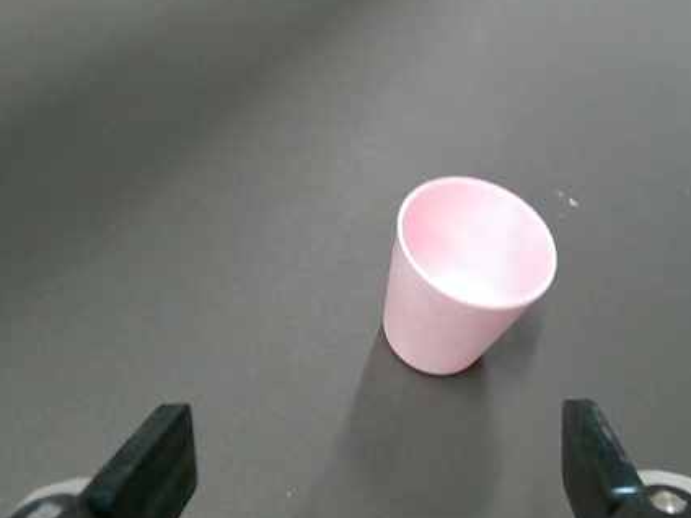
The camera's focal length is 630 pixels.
**Under 3 in from my fingertips to the cup? (Y/N)**
N

